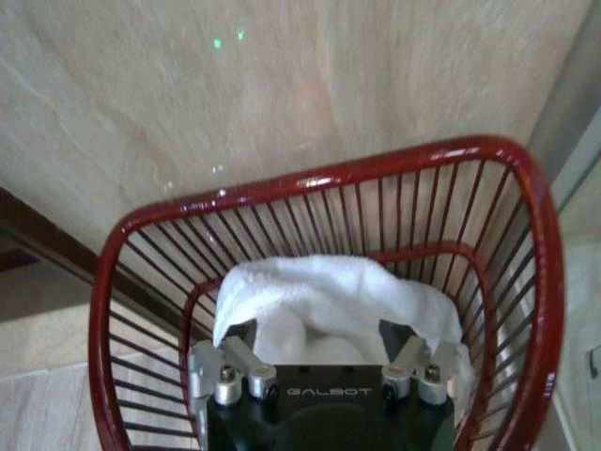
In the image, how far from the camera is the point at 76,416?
77.1 cm

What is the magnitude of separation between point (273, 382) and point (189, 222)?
24.0cm

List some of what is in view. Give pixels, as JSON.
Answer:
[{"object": "dark red ribbed wire hamper", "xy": [169, 219]}, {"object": "white folded cloth towel", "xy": [324, 296]}]

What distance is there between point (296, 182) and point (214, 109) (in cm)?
8.3

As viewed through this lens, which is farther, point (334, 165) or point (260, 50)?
point (334, 165)

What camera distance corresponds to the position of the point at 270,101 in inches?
9.30

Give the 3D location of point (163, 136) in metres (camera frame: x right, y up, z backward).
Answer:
(-0.115, 0.057, -0.255)

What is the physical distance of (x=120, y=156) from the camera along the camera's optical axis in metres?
0.27

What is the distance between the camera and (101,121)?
0.25m

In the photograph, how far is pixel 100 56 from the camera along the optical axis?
208 millimetres

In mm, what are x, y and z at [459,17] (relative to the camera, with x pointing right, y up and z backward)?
(103, 103, -199)

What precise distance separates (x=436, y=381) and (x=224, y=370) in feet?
0.30

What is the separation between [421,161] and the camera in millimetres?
262

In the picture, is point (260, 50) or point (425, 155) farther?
point (425, 155)

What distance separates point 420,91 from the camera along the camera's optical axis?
0.23 meters

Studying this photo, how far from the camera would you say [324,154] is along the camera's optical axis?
27.3 centimetres

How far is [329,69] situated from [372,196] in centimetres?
12.6

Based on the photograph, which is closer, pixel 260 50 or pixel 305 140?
pixel 260 50
